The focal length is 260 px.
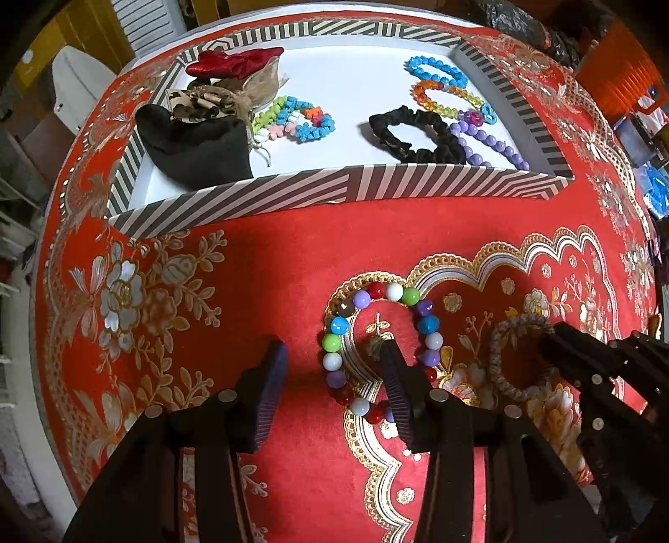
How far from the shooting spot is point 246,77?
0.14 meters

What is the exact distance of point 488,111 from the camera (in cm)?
16.2

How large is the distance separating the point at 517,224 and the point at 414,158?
8.8 centimetres

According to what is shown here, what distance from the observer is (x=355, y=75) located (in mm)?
176

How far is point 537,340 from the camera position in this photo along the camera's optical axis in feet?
0.42

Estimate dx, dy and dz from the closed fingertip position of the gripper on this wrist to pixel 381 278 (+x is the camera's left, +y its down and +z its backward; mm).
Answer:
(-25, -36, -4)

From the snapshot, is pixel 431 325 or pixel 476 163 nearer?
pixel 431 325

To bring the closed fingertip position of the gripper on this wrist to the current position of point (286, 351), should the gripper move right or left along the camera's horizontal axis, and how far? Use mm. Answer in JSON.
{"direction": "left", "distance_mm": 23}

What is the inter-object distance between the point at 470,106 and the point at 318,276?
213 millimetres

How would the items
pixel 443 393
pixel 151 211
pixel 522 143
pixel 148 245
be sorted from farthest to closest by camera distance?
pixel 522 143
pixel 148 245
pixel 151 211
pixel 443 393

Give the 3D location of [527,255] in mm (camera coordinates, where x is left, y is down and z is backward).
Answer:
(-133, -17, -141)

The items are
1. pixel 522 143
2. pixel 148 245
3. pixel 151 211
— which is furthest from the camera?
pixel 522 143

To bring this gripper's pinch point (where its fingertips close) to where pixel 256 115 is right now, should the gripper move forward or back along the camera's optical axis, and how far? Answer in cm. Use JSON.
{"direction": "forward", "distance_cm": 2.9}

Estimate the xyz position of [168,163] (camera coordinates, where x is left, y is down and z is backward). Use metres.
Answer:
(0.095, -0.067, -0.113)

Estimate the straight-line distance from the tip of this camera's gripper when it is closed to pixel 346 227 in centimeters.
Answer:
6.5

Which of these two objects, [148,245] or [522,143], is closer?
[148,245]

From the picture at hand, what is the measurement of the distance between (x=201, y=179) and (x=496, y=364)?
19.4 cm

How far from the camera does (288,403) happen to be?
0.12 metres

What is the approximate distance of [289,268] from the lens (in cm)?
13.5

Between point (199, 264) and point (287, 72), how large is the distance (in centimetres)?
19.1

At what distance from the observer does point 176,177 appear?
4.69 inches

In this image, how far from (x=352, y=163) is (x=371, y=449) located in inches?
6.55

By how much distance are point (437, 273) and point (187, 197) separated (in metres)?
0.14

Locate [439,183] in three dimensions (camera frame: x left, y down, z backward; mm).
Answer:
(-59, -55, -129)

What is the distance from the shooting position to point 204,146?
10.2 centimetres

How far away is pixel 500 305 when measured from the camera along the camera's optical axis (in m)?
0.13
